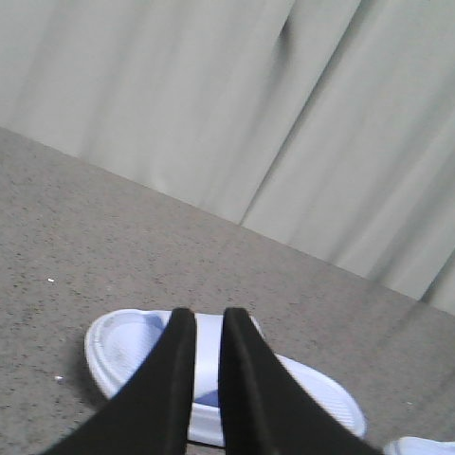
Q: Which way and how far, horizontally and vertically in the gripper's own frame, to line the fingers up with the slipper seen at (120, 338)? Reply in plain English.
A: You'd move 0.061 m to the left and 0.130 m down.
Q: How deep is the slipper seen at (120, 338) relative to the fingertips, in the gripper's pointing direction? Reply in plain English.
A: About 0.181 m.
